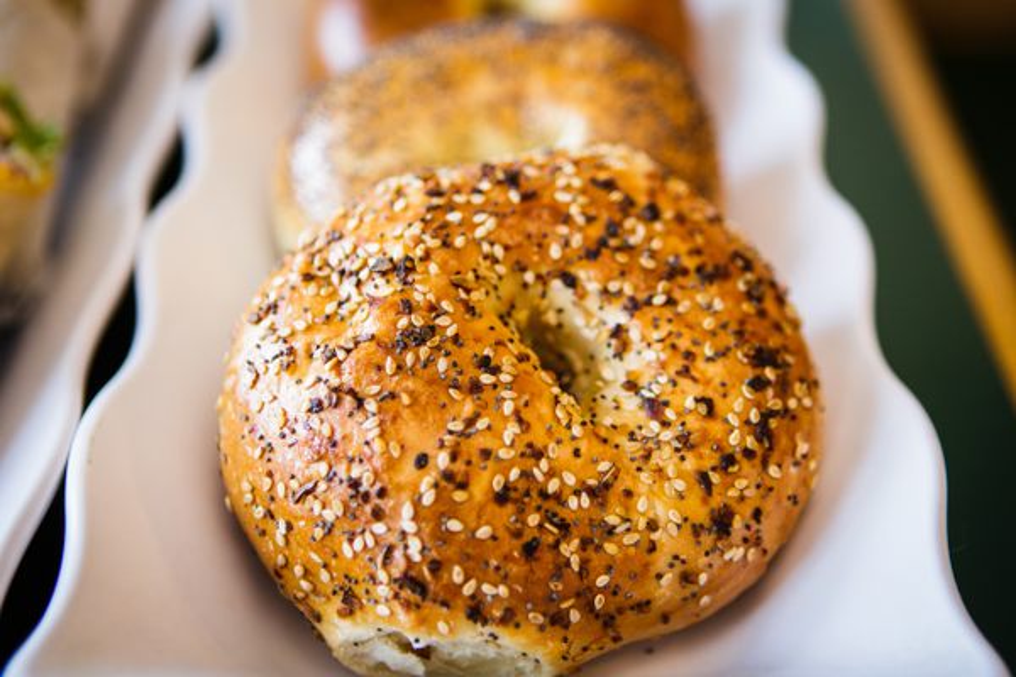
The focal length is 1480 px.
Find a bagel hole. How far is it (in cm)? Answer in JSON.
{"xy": [551, 352], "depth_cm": 30.2}
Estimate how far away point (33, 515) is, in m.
0.289
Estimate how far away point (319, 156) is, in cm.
35.6
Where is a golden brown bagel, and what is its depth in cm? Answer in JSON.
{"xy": [488, 112], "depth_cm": 36.3}
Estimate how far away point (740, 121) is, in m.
0.398
